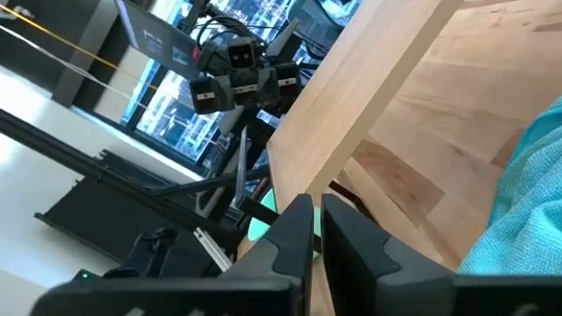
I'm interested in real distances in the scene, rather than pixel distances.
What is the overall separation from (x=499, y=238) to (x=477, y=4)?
0.356m

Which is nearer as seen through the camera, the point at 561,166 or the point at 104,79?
the point at 561,166

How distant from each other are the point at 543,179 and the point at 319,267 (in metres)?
0.297

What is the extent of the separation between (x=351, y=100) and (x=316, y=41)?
2.854 meters

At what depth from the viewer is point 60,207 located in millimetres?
2945

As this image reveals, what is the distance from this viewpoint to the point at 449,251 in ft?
0.932

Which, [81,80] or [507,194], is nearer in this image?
[507,194]

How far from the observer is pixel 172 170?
3.592 m

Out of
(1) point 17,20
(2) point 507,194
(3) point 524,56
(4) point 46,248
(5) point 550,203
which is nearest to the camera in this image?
(5) point 550,203

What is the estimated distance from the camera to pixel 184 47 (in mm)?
1181

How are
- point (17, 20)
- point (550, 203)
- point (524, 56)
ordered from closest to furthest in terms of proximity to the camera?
point (550, 203)
point (524, 56)
point (17, 20)

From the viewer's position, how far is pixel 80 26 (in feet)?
10.367

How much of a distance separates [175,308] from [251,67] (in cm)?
58.1

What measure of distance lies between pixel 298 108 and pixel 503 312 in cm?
32.7

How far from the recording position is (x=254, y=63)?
58.9 cm

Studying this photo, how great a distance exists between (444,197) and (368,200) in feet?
0.382

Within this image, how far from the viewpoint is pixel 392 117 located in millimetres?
480

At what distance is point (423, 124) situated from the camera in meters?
0.408

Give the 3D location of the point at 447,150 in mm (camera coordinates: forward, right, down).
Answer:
(350, 174, -8)

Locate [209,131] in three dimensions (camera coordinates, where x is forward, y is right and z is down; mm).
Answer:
(3573, -755, -276)

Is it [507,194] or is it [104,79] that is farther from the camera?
[104,79]

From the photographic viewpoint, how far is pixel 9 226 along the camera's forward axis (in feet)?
8.700

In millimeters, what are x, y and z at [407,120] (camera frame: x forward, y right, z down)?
(445, 167, -50)
